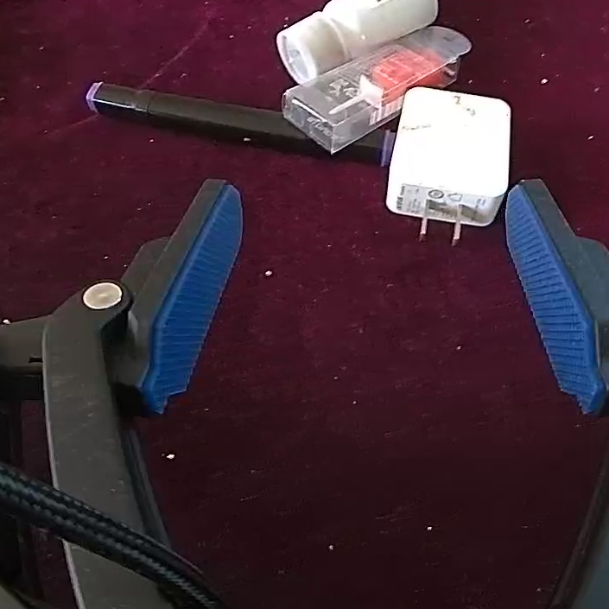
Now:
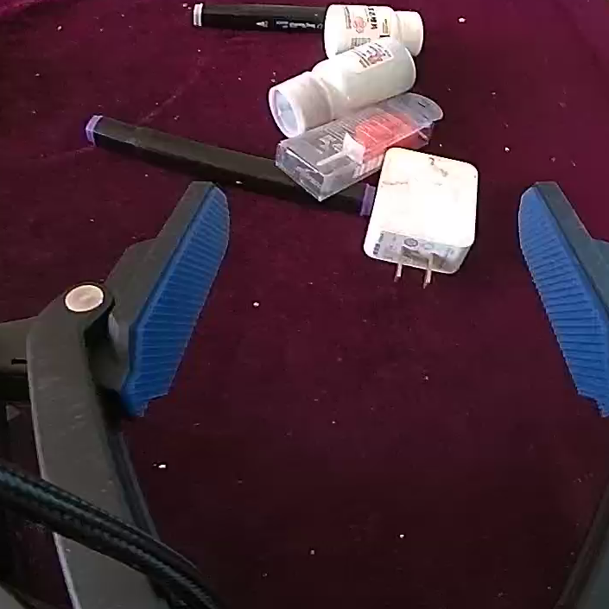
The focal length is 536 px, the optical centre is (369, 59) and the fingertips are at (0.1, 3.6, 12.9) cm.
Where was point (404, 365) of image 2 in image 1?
[434, 333]
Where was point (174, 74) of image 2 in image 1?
[181, 30]
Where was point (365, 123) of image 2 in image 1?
[383, 63]
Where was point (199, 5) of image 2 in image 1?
out of view
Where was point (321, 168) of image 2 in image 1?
[332, 116]
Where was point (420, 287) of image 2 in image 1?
[450, 243]
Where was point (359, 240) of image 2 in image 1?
[381, 193]
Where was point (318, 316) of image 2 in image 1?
[337, 283]
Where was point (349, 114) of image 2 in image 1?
[365, 54]
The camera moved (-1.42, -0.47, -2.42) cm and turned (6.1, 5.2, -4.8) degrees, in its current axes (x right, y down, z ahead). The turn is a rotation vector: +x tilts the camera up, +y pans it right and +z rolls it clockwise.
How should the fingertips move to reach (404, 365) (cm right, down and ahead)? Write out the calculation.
Match in image 1: (434, 333)
Lens distortion: too large to triangulate
Estimated depth ≈ 17.8 cm
Right of the camera ≈ 1.3 cm
Down from the camera ≈ 11.6 cm
From the fingertips = (right, down, depth) − fingertips = (1.3, 11.6, 17.8) − (0.1, 3.6, 12.9) = (1.2, 8.0, 4.9) cm
If I closed now, would that point be between the fingertips? no
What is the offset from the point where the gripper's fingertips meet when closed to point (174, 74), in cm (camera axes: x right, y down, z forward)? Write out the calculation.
Match in image 1: (181, 30)
Lens distortion: small
Corrected for the turn = (181, 30) rotated by (-6.1, -5.2, 4.8) degrees = (126, 69)
Shift in x = 126 − 174 = -48 px
Pixels from centre = 126 − 369 = -243 px
Depth = (focal length × move right − pixels from centre × move ahead) ÷ shift = (536 × (-1.42) − (-243) × (-2.42)) ÷ (-48) = (-761.12 − 588.06) ÷ (-48) = -1349.18 ÷ (-48) = 28.1 cm
Right of the camera ≈ -10.8 cm
Down from the camera ≈ 0.9 cm
From the fingertips = (right, down, depth) − fingertips = (-10.8, 0.9, 28.1) − (0.1, 3.6, 12.9) = (-10.9, -2.7, 15.2) cm
If I closed now, would that point be between the fingertips? no
